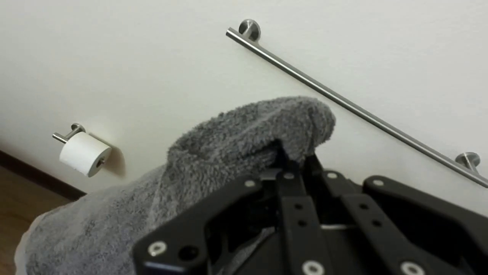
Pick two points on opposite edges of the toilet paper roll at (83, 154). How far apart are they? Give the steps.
Physical size ≈ 11.5 cm
Edges: (76, 169), (93, 138)
Apparent size = sqrt((93 - 76)^2 + (169 - 138)^2) = 35 px
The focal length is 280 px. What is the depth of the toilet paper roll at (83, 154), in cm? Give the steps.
Depth = focal length * physical size / apparent size = 280 * 11.5 / 35 = 92.0 cm
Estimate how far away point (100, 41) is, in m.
0.746
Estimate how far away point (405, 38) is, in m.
0.552
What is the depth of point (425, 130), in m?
0.653
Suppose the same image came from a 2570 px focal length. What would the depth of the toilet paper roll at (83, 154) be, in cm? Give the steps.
Depth = focal length * physical size / apparent size = 2570 * 11.5 / 35 = 844.4 cm
